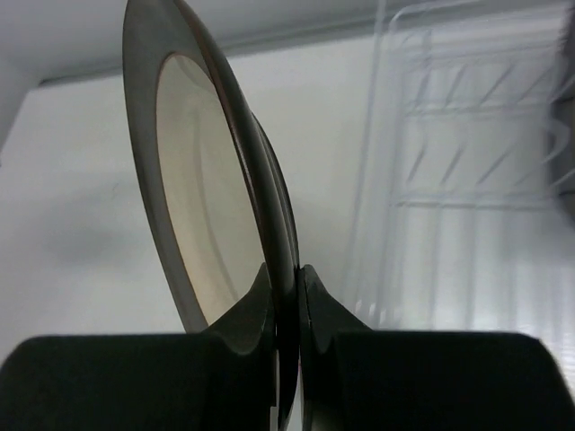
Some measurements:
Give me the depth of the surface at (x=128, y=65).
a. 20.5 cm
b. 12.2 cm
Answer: a
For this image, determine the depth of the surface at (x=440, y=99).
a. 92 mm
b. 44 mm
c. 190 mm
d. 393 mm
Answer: d
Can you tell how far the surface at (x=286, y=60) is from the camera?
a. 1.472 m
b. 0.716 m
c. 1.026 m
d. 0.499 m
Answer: d
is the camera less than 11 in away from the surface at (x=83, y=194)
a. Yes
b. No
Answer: b
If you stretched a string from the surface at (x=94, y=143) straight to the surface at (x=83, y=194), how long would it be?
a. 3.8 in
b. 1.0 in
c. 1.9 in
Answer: a
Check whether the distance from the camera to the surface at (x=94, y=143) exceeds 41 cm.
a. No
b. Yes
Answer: b
